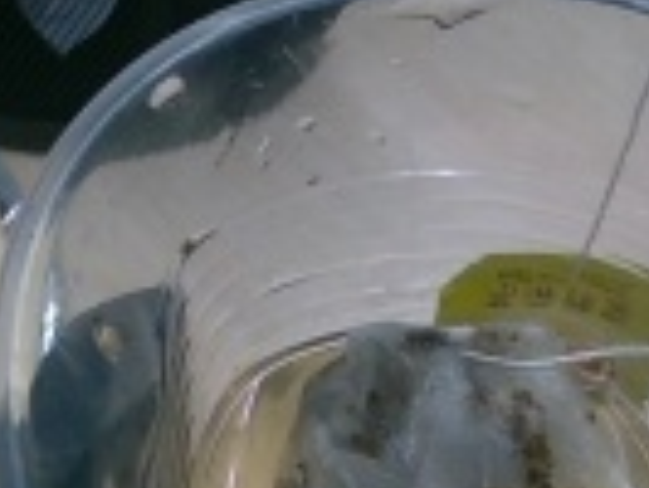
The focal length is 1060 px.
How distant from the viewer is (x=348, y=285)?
159 millimetres

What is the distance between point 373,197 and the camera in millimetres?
151

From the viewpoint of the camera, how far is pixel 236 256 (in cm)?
14.1

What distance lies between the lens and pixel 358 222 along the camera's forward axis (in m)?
0.15

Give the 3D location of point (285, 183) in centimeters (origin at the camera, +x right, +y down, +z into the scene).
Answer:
(-0.5, -0.8, 14.1)

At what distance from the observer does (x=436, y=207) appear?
154 mm

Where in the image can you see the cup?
(505, 441)

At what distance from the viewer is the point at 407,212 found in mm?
154

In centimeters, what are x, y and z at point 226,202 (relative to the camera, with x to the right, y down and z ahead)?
(-1.2, -0.5, 13.4)

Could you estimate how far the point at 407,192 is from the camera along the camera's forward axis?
0.498ft

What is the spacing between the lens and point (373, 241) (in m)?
0.16
